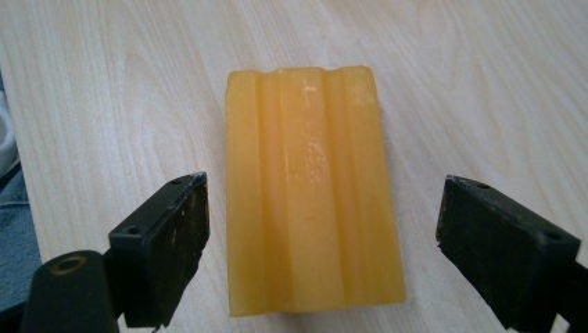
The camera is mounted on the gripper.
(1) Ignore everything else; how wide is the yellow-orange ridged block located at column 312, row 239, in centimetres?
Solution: Around 7.0 cm across.
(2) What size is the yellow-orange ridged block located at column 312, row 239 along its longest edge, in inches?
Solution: That's around 4.2 in.
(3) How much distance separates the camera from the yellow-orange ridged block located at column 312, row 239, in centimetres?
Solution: It's 12.6 cm away.
